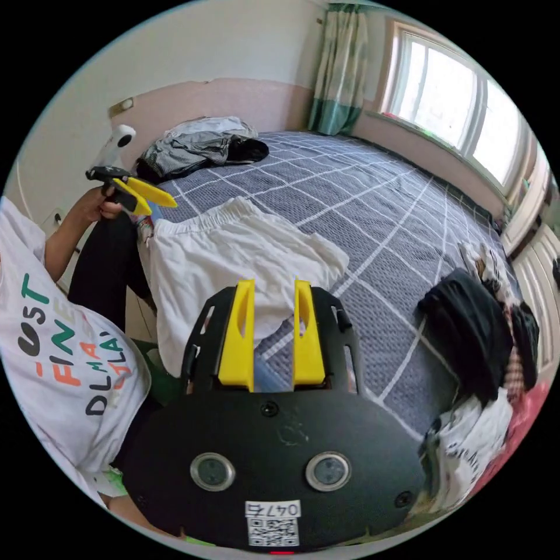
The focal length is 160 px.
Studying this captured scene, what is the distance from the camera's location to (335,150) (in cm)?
85.1

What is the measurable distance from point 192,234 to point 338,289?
29.8cm

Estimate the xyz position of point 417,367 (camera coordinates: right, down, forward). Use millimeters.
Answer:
(248, 153, 213)

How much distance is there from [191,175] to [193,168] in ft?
0.121

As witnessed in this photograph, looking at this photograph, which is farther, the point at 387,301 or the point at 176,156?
the point at 176,156

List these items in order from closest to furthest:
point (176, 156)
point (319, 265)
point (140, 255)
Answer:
point (319, 265)
point (140, 255)
point (176, 156)

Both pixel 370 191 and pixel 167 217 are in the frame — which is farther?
pixel 370 191

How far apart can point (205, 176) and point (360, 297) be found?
26.02 inches

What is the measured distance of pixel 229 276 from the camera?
234mm

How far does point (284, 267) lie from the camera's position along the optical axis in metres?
0.247

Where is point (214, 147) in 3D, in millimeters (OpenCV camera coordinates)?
(-295, -598, 538)

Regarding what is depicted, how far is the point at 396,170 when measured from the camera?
32.53 inches

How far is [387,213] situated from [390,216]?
1.9 cm

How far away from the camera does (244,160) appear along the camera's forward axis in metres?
0.587

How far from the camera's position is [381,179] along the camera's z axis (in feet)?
2.137

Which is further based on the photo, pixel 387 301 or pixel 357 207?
pixel 357 207

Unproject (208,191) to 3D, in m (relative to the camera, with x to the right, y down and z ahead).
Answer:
(-0.233, -0.295, 0.446)

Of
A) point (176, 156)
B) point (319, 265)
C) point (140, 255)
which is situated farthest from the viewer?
point (176, 156)

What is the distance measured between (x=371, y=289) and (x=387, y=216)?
33.5 cm

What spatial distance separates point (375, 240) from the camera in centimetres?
38.2

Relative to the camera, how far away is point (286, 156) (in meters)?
0.683

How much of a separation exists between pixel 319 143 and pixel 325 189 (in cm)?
88.4

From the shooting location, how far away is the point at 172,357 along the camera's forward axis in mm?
194
